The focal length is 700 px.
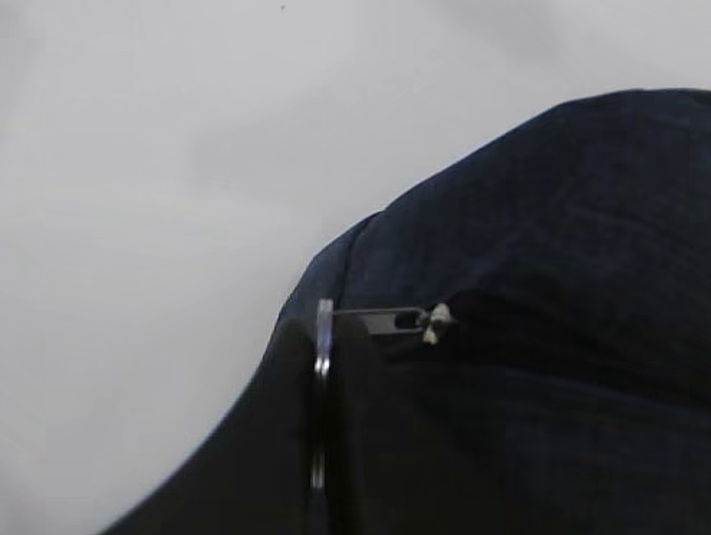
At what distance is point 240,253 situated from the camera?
0.960ft

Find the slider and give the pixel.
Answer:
(437, 321)

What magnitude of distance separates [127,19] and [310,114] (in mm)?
92

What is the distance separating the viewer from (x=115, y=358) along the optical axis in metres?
0.261

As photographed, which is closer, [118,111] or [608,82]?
[118,111]

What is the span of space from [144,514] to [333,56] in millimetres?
303

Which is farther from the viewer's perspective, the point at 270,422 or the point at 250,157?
the point at 250,157

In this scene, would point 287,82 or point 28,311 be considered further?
point 287,82

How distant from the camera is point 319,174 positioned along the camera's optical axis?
31.9 cm

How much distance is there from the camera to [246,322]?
285 mm

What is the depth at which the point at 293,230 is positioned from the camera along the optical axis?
306 mm

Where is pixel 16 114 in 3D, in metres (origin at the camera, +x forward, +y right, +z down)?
(0.271, -0.134, -0.060)

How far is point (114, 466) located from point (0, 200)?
0.107m

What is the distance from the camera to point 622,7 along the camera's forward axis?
0.449m

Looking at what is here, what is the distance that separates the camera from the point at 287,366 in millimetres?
99

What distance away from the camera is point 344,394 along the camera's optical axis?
0.094 meters

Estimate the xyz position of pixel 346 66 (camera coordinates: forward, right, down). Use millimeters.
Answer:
(344, -4, -99)

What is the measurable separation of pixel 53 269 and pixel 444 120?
20.1 centimetres
